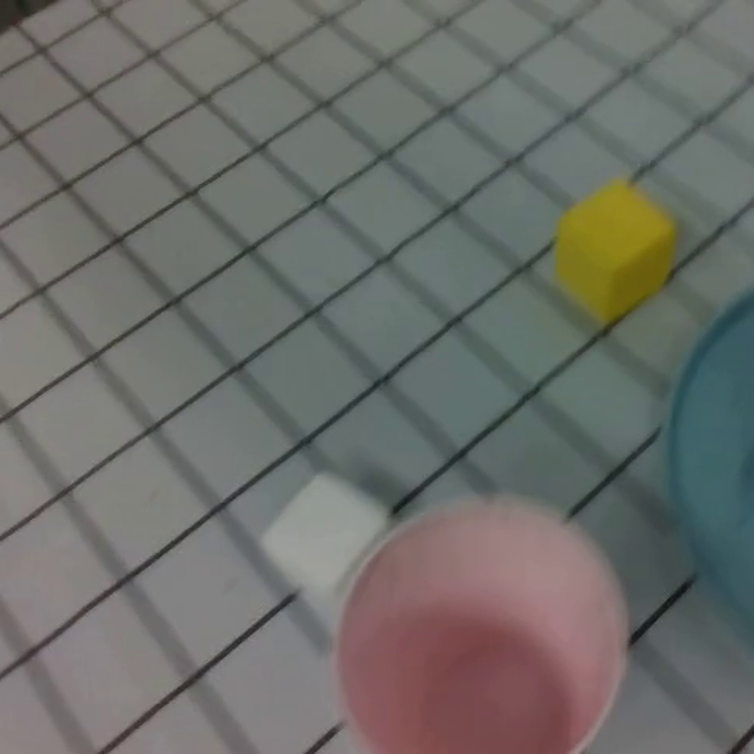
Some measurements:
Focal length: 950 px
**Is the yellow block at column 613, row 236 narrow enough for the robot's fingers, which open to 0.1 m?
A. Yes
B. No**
A.

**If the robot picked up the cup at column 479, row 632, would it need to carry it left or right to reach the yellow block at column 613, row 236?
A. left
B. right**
B.

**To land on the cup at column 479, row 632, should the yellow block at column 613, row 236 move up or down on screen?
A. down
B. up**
A.

